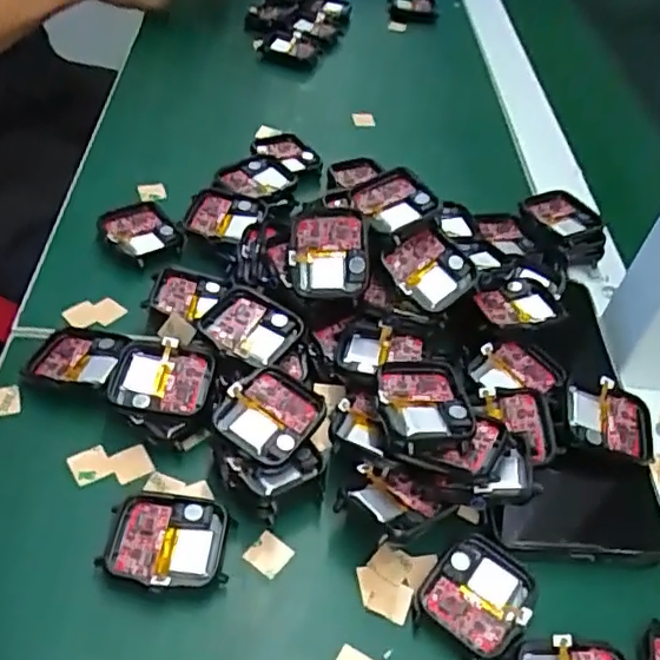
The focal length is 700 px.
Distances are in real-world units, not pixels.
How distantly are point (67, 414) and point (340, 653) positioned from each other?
154 millimetres

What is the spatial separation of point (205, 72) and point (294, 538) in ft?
1.572

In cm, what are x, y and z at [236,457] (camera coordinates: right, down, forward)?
(-3.8, 5.2, 28.3)

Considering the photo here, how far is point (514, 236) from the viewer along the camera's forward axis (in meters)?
0.415

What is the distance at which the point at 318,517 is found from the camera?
293 millimetres

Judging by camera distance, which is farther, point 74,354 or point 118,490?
point 74,354

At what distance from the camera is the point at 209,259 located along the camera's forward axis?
0.385m

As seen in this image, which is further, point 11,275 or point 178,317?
point 11,275

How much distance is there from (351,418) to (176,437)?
0.076m

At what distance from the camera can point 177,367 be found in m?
0.315

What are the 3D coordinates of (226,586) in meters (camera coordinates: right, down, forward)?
(-0.039, 0.098, 0.267)

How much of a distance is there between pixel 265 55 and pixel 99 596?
452 mm

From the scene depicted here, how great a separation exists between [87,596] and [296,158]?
29.9 cm

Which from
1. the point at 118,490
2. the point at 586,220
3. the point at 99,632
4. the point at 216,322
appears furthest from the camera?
the point at 586,220

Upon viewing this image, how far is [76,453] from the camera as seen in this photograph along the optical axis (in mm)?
298

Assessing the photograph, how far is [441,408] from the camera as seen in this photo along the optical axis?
29.1cm

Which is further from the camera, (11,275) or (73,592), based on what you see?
(11,275)

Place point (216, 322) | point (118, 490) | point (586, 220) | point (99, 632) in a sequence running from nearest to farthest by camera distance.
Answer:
point (99, 632) < point (118, 490) < point (216, 322) < point (586, 220)

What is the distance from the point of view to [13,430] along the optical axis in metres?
0.306

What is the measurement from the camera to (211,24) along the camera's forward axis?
59.6 cm

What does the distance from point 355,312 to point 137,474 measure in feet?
0.404

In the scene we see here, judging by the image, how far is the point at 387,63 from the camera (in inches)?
28.41

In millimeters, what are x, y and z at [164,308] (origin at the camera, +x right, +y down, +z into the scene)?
(-83, -11, 351)
